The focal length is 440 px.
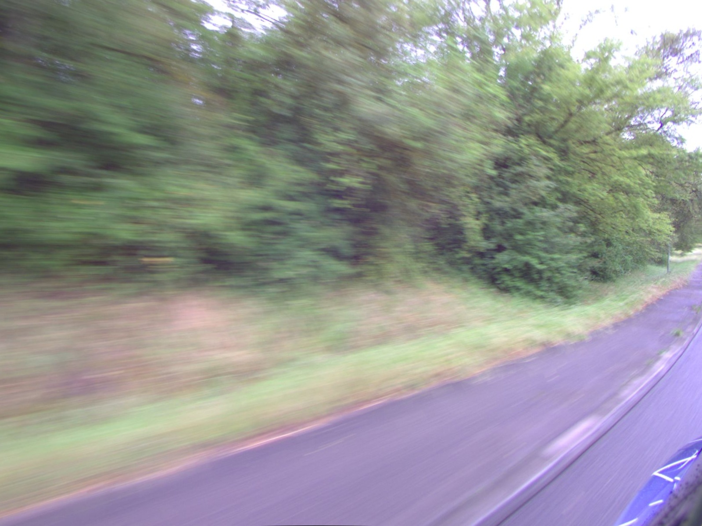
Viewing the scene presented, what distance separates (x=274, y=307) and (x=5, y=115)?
3808mm

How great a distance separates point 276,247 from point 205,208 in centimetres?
164

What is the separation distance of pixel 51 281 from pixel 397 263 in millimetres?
6170

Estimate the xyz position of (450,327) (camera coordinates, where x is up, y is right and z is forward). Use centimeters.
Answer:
(-113, 180, 811)

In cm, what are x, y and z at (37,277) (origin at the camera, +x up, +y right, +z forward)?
(-16, -358, 472)

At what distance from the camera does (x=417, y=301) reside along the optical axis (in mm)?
8264

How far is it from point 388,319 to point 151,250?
12.3 feet

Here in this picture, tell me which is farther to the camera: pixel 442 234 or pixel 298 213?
pixel 442 234

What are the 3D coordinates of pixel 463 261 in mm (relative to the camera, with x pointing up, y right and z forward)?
(59, 3196, 12714)

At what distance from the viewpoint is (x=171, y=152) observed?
6172 millimetres

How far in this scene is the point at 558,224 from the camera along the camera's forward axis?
42.3 ft

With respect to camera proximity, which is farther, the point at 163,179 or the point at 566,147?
the point at 566,147

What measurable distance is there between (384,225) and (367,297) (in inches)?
89.2

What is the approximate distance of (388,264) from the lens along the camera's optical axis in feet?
29.5

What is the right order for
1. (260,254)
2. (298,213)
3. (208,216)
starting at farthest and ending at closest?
(298,213) > (260,254) > (208,216)

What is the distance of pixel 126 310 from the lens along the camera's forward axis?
16.2ft

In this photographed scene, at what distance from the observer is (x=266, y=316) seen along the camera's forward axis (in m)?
5.96

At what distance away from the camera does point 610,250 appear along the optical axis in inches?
772

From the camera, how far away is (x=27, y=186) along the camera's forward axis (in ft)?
18.8

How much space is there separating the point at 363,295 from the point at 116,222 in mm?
4017

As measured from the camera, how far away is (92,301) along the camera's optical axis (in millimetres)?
4812

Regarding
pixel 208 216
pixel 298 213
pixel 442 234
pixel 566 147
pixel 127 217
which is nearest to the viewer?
pixel 208 216

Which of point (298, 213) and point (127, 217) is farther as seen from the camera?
point (298, 213)
